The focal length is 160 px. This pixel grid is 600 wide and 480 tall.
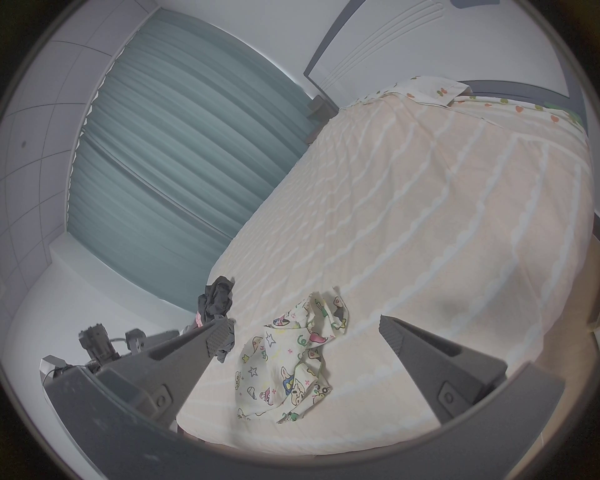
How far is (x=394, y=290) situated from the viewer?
0.218 metres

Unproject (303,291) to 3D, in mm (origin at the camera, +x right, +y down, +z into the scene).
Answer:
(11, 121, 374)

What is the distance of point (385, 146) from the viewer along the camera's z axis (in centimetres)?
34.8

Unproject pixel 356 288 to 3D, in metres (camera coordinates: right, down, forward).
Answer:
(0.101, 0.086, 0.273)

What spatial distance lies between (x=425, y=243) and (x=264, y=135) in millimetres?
1629

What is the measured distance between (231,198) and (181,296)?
173.1cm

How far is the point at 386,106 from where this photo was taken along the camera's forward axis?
34.9cm

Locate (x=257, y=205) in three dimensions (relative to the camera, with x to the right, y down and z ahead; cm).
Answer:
(-45.7, -38.1, 171.0)

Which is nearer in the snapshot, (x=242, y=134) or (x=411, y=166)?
(x=411, y=166)

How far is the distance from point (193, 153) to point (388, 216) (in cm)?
174.5

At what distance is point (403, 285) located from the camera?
0.211 meters

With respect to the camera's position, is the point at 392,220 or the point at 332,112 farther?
the point at 332,112

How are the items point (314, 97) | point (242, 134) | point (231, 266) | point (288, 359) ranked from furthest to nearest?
point (242, 134)
point (314, 97)
point (231, 266)
point (288, 359)

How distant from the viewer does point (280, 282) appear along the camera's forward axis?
0.469m

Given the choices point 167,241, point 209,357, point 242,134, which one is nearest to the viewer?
point 209,357

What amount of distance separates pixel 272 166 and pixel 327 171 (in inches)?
44.04

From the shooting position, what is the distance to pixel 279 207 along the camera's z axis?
899 mm

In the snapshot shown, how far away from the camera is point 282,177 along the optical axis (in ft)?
5.321

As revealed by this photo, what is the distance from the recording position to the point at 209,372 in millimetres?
493

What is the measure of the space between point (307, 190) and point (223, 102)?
4.346 feet

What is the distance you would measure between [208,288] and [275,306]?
1.879ft

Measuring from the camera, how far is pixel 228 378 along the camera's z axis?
38.3cm

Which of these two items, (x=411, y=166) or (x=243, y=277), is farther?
(x=243, y=277)
